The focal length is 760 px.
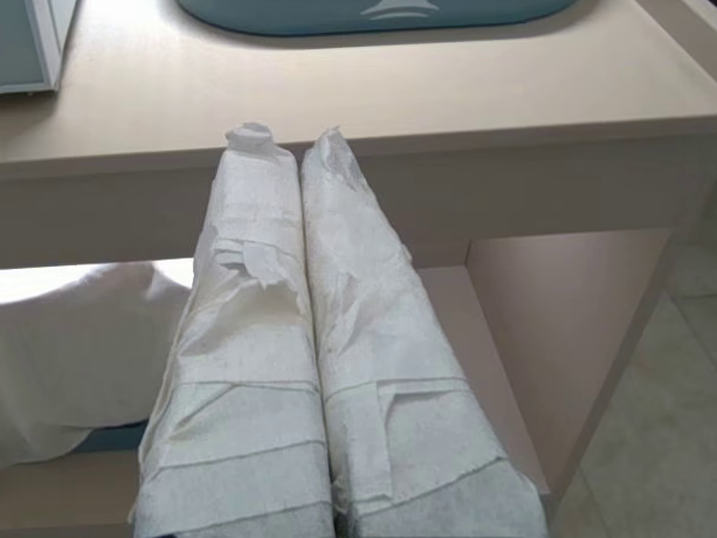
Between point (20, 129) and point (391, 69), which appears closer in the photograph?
point (20, 129)

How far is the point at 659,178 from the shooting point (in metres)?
0.55

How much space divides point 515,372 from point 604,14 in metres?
0.47

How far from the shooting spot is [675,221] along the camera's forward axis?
23.35 inches

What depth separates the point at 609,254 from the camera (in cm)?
69.9

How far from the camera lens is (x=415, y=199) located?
1.701 ft

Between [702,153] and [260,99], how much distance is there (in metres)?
0.30

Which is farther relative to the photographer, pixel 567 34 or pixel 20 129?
pixel 567 34

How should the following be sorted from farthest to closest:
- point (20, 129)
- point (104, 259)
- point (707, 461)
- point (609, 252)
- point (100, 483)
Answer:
point (707, 461), point (100, 483), point (609, 252), point (104, 259), point (20, 129)

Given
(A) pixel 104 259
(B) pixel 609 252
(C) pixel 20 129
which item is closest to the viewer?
(C) pixel 20 129

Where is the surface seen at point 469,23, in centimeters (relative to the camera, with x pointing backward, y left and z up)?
(-58.0, -8.1, 18.4)

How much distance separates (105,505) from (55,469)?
0.240 ft

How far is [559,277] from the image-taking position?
0.81 m

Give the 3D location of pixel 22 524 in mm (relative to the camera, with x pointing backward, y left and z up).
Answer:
(-789, 363, -278)

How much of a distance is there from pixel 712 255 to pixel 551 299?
3.401ft

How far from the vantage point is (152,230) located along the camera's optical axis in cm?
50.3

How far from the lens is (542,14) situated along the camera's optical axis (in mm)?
592

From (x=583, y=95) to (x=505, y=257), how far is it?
1.494 feet

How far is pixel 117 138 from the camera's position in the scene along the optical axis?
0.46 m

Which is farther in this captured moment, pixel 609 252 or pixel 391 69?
pixel 609 252

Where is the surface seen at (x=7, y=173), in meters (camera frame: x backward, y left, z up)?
(-0.445, 0.220, 0.059)

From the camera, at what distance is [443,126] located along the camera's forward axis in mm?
484

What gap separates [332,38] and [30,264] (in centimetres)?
27.7
